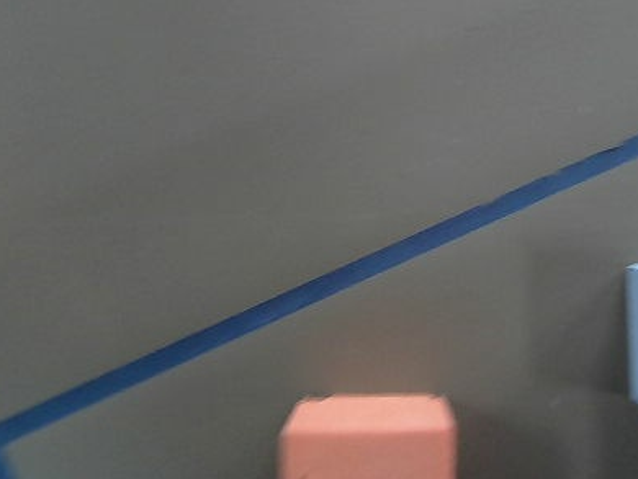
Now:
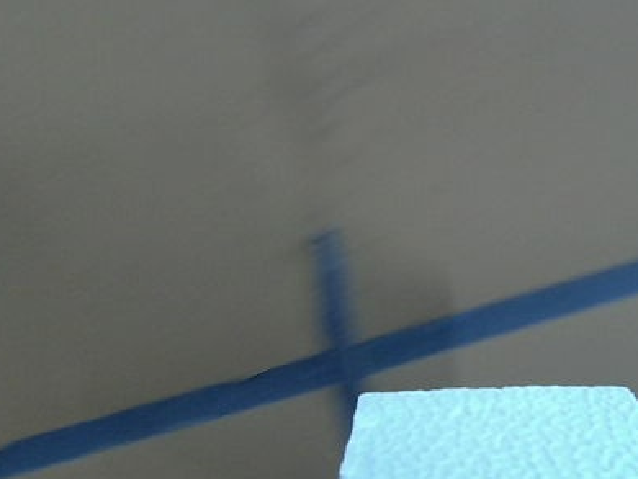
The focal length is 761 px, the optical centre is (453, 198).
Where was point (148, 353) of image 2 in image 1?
out of view
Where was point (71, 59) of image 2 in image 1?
out of view
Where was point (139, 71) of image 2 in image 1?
out of view
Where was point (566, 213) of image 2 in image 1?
out of view
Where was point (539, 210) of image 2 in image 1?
out of view
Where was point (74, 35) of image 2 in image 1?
out of view
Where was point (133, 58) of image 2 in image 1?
out of view
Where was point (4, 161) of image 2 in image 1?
out of view
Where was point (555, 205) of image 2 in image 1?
out of view
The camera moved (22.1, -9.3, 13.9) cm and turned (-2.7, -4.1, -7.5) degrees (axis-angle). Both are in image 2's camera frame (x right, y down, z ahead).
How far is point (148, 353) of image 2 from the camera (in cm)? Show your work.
Same point in image 1: out of view, so can't triangulate
Estimated depth ≈ 21.1 cm
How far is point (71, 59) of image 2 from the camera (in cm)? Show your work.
Same point in image 1: out of view, so can't triangulate
Estimated depth ≈ 20.8 cm
